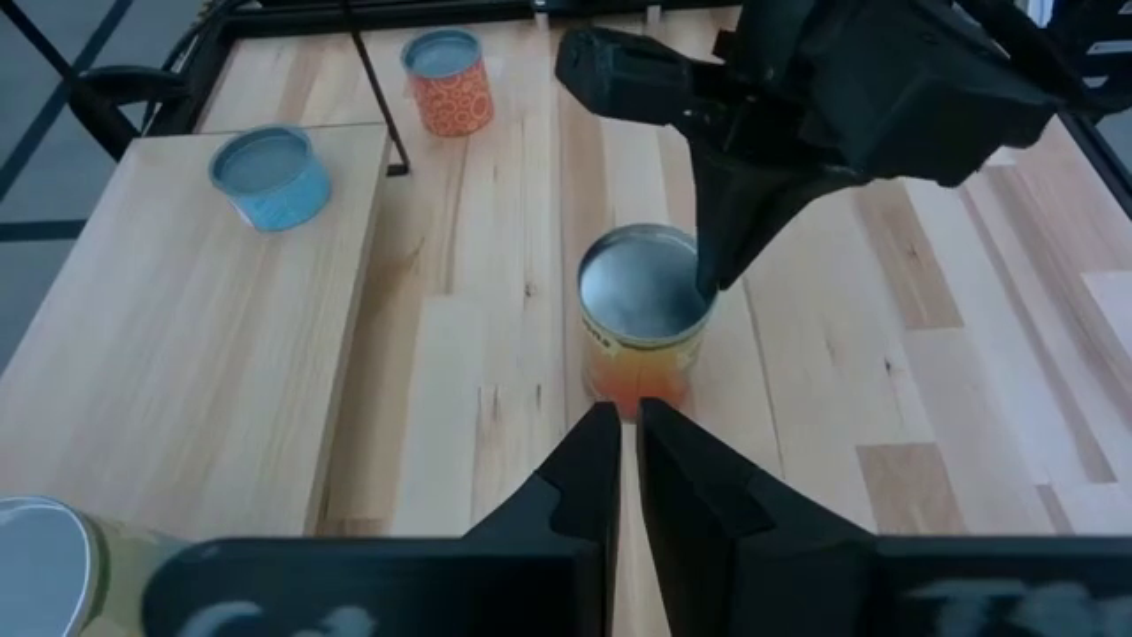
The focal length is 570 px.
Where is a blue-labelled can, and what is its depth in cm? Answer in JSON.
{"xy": [266, 168], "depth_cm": 36.5}
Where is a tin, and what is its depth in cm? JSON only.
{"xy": [646, 310], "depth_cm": 28.6}
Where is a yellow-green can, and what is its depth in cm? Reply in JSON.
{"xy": [80, 560], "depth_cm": 18.0}
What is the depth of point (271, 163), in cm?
36.6
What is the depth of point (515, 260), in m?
0.410
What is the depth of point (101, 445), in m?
0.302
